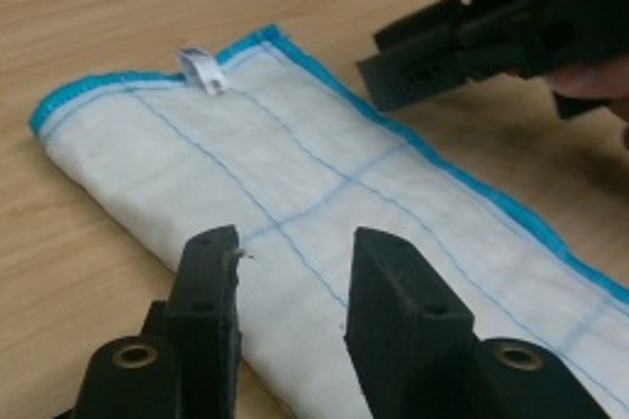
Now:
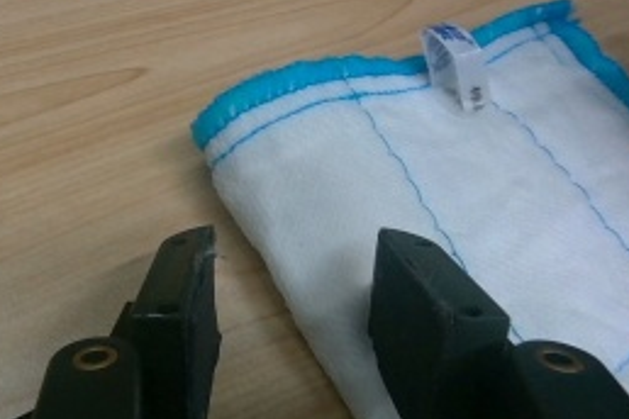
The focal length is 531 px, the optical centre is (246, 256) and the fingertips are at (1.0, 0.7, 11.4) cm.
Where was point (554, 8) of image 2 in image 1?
[268, 30]
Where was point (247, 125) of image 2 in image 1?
[61, 113]
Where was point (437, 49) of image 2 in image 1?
[187, 63]
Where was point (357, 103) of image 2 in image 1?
[131, 93]
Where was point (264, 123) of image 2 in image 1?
[71, 110]
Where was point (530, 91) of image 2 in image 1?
[256, 79]
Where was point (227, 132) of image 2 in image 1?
[49, 119]
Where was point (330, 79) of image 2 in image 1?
[110, 82]
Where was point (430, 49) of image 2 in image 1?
[183, 64]
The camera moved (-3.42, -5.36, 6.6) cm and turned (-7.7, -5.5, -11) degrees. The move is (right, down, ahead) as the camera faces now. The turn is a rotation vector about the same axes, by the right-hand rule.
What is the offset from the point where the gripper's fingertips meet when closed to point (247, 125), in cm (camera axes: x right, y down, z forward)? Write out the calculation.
Match in image 1: (61, 113)
Lens distortion: small
Without the rotation = (61, 113) rotated by (7.7, 5.5, 11) degrees = (146, 9)
Parallax in y = 9 - 125 = -116 px
Pixels from centre = 9 - 256 = -247 px
Depth = (focal length · move down - pixels from centre · move ahead) / parallax = (531 · (-5.36) - (-247) · 6.6) / (-116) = (-2846.16 - (-1630.2)) / (-116) = -1215.96 / (-116) = 10.5 cm
Right of the camera = (x - centre x) · depth / focal length = (247 - 246) · 10.5 / 531 = 0.0 cm
Down from the camera = (y - centre y) · depth / focal length = (125 - 256) · 10.5 / 531 = -2.6 cm
From the fingertips = (right, down, depth) - fingertips = (0.0, -2.6, 10.5) - (1.0, 0.7, 11.4) = (-1.0, -3.3, -0.9) cm
Is that point where the fingertips would close? no
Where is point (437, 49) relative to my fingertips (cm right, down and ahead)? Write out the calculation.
Match in image 1: (187, 63)
Lens distortion: small
Without the rotation = (187, 63) rotated by (7.7, 5.5, 11) degrees = (283, -25)
Parallax in x = 283 - 437 = -154 px
Pixels from centre = 283 - 246 = 37 px
Depth = (focal length · move right - pixels from centre · move ahead) / parallax = (531 · (-3.42) - 37 · 6.6) / (-154) = (-1816.02 - 244.2) / (-154) = -2060.22 / (-154) = 13.4 cm
Right of the camera = (x - centre x) · depth / focal length = (437 - 246) · 13.4 / 531 = 4.8 cm
Down from the camera = (y - centre y) · depth / focal length = (49 - 256) · 13.4 / 531 = -5.2 cm
From the fingertips = (right, down, depth) - fingertips = (4.8, -5.2, 13.4) - (1.0, 0.7, 11.4) = (3.8, -5.9, 2.0) cm
Is that point where the fingertips would close? no
